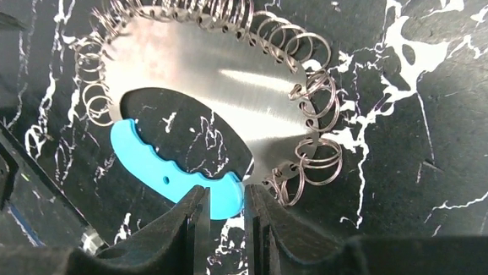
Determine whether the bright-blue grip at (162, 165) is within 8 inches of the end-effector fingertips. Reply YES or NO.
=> YES
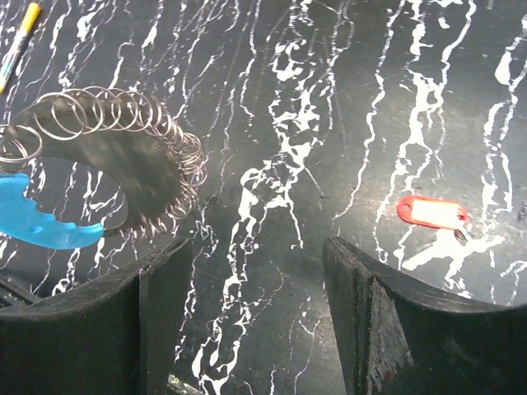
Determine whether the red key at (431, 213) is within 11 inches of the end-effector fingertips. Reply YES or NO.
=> YES
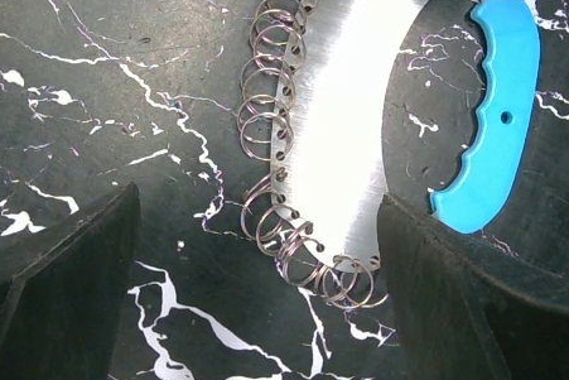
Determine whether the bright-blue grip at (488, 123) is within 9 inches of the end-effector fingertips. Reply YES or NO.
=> YES
